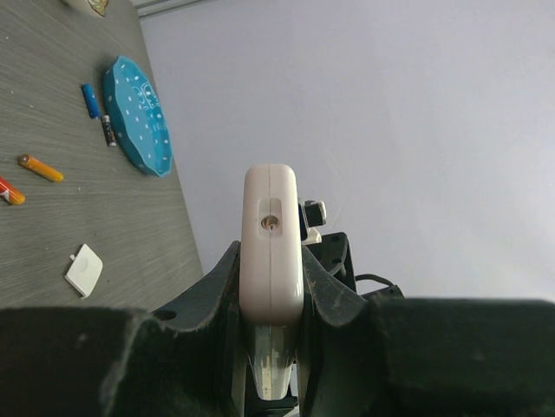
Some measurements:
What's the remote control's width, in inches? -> 0.6 inches
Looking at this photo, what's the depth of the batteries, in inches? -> 12.0 inches
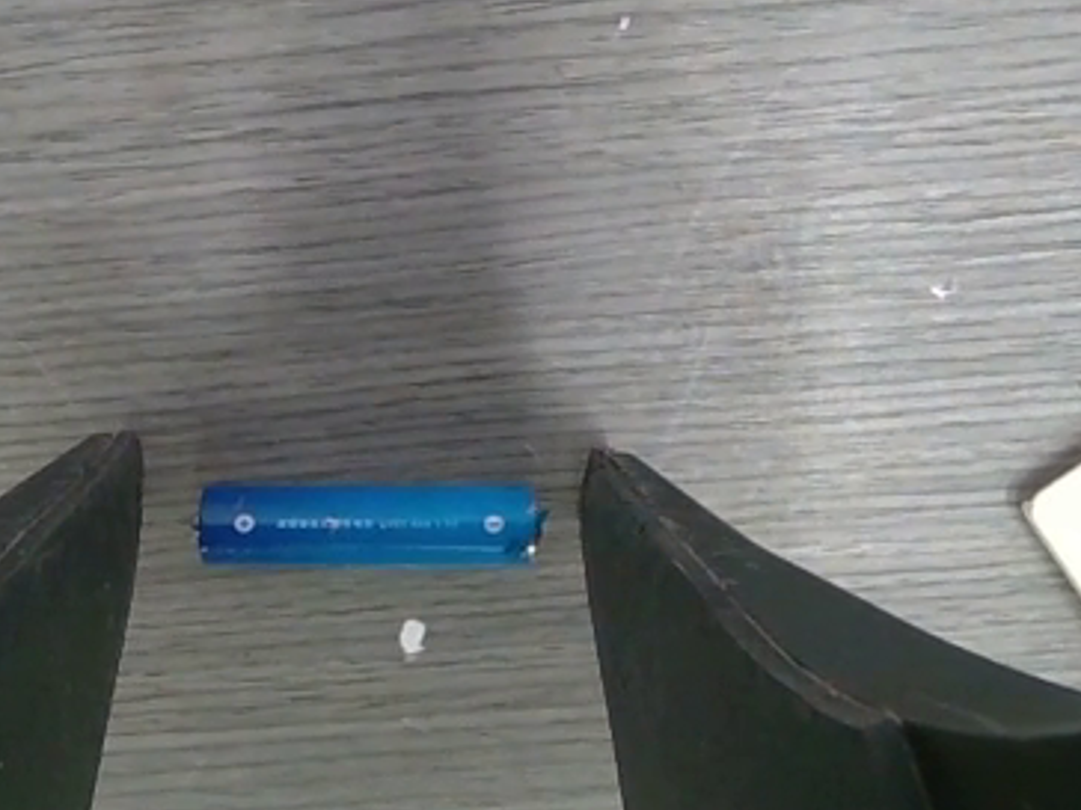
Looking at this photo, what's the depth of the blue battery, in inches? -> 5.6 inches
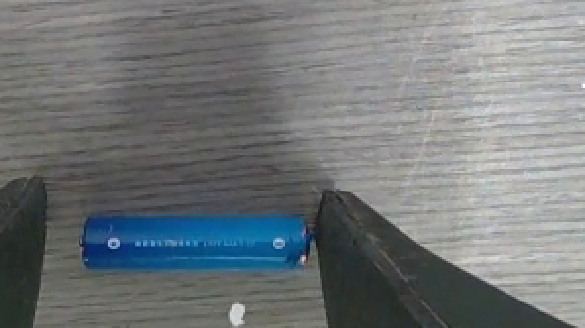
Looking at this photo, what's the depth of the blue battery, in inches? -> 5.6 inches
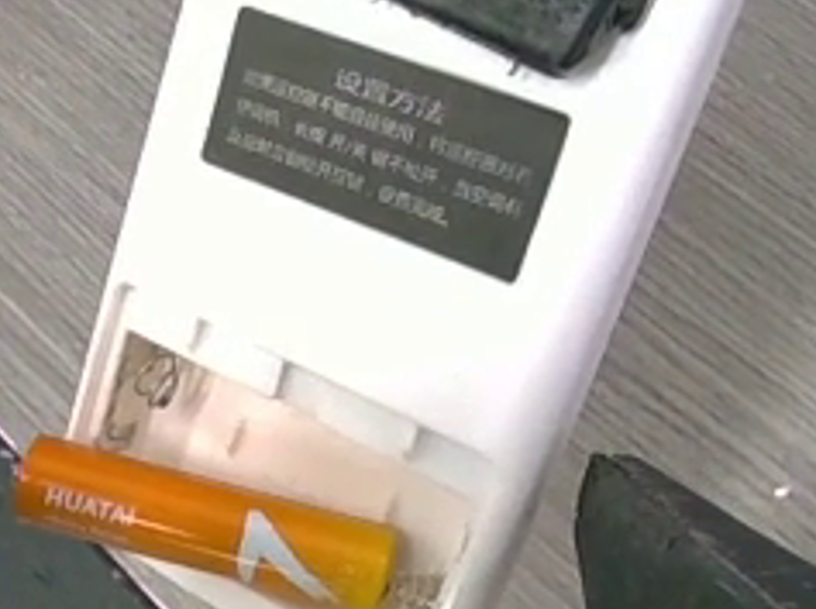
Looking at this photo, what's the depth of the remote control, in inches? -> 5.3 inches
